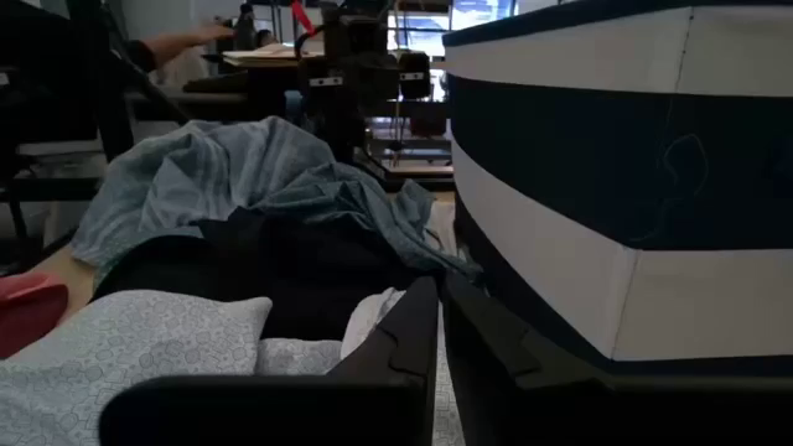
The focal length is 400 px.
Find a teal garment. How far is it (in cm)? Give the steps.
Position in the image: (211, 169)
Edge pixels: (97, 194), (433, 199)
Size in pixels = √((433 − 97)² + (199 − 194)²) = 336 px
Real size ≈ 42.2 cm
Distance = focal length × real size ÷ size in pixels = 400 × 42.2 ÷ 336 = 50.2 cm
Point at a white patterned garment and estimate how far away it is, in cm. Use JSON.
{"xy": [144, 335], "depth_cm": 22.2}
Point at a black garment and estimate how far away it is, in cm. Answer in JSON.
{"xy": [315, 266], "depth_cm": 31.7}
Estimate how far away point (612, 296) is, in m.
0.190
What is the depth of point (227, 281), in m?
0.286
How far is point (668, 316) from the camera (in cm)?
18.1
